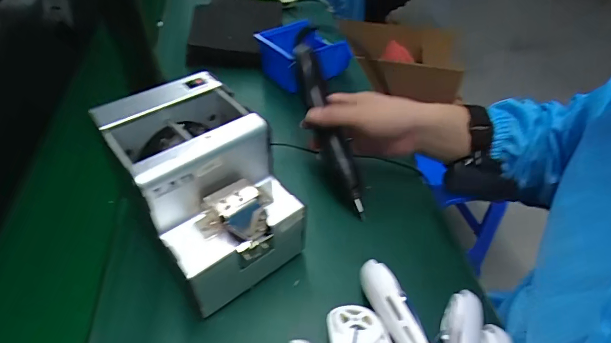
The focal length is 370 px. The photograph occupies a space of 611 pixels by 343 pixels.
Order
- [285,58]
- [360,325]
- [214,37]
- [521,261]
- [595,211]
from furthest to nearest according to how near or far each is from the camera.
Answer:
[521,261], [214,37], [285,58], [360,325], [595,211]

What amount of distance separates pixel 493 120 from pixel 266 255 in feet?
0.931

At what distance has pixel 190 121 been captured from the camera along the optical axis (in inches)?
15.44

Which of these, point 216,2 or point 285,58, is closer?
point 285,58

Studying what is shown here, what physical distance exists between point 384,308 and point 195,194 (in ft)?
0.648

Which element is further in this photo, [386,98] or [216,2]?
[216,2]

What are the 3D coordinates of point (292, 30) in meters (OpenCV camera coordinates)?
(-0.020, -0.222, 0.586)

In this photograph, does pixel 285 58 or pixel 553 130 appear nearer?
pixel 553 130

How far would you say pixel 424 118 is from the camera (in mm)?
404

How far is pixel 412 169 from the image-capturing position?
0.504 meters

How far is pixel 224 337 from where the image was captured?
1.160 feet

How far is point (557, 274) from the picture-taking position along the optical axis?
262mm

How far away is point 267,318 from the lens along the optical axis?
0.374m

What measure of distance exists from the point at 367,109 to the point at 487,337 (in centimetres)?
24.8

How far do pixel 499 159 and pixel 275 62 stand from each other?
37.2cm

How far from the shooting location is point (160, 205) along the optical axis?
0.311 m

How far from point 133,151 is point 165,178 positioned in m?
0.091

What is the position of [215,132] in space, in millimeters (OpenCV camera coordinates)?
(-79, -34, 329)

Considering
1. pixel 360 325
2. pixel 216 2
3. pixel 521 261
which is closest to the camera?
pixel 360 325

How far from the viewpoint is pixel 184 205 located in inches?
12.88

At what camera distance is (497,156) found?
0.402 m

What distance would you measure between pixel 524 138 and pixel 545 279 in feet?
0.549

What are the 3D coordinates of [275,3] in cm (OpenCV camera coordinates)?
(-6.5, -36.4, 80.4)
